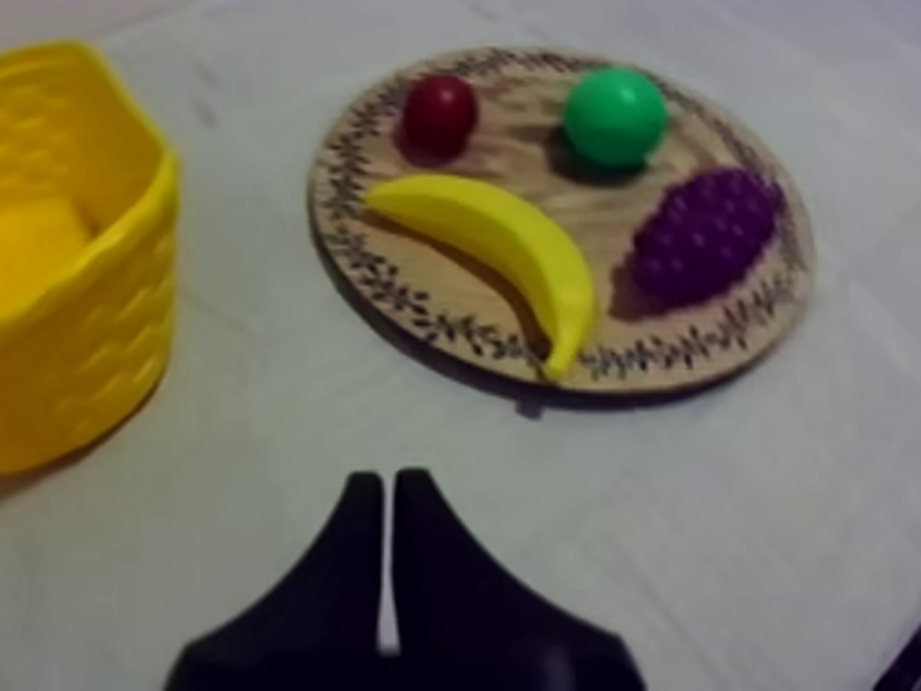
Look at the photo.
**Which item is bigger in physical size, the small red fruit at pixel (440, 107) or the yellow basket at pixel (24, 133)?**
The yellow basket.

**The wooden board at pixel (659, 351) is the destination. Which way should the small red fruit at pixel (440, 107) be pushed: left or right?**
Right.

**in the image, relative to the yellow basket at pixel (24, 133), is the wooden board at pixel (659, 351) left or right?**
Right.

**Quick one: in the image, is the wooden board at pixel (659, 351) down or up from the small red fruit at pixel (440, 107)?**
Down.

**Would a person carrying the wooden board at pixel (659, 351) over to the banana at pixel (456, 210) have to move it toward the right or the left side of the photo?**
Left.

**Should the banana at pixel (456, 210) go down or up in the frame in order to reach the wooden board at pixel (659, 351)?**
Down.

